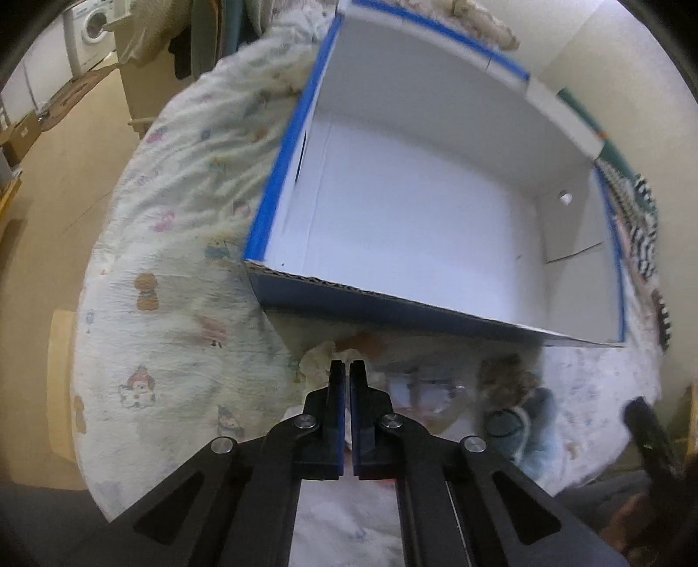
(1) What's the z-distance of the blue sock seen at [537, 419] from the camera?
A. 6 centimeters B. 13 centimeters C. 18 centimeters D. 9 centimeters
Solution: C. 18 centimeters
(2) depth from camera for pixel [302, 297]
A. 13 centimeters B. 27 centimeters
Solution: A. 13 centimeters
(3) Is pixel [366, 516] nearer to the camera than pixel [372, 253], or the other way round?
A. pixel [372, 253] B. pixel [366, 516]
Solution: B. pixel [366, 516]
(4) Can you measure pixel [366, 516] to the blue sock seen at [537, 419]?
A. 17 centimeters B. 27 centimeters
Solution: A. 17 centimeters
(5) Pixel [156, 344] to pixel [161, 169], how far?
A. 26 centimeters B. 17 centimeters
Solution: B. 17 centimeters
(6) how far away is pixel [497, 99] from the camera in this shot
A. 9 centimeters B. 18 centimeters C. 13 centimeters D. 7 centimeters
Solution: B. 18 centimeters
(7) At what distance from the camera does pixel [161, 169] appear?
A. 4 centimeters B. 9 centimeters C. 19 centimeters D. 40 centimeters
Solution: C. 19 centimeters
